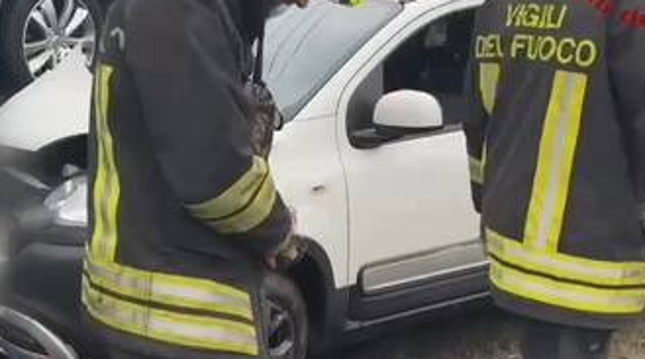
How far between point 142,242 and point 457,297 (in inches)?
93.7

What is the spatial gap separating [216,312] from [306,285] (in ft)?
5.57

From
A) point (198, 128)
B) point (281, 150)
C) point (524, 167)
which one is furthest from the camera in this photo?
point (281, 150)

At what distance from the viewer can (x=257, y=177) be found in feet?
6.48

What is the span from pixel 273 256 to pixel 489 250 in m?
0.77

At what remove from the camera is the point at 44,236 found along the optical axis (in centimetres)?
333

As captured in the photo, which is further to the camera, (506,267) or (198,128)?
(506,267)

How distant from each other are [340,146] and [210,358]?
1.82 metres

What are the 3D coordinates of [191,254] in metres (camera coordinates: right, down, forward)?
(-0.24, 0.14, 2.04)

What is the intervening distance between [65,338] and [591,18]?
1760mm

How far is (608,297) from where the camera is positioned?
8.22ft

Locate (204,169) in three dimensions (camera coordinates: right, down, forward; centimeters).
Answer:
(-20, -2, 188)

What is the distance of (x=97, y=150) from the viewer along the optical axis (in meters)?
2.11

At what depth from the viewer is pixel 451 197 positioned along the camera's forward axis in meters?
4.15

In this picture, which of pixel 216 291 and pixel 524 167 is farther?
pixel 524 167

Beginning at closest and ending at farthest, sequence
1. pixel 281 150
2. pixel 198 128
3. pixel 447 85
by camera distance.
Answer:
pixel 198 128 < pixel 281 150 < pixel 447 85

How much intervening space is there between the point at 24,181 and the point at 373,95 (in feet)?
4.14

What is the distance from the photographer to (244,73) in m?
2.07

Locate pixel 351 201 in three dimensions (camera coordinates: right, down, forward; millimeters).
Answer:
(98, 72, 3779)

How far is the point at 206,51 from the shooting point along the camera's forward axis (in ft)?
6.16

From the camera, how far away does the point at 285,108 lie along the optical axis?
376 centimetres

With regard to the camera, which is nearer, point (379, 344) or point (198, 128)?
point (198, 128)

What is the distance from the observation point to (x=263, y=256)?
83.4 inches
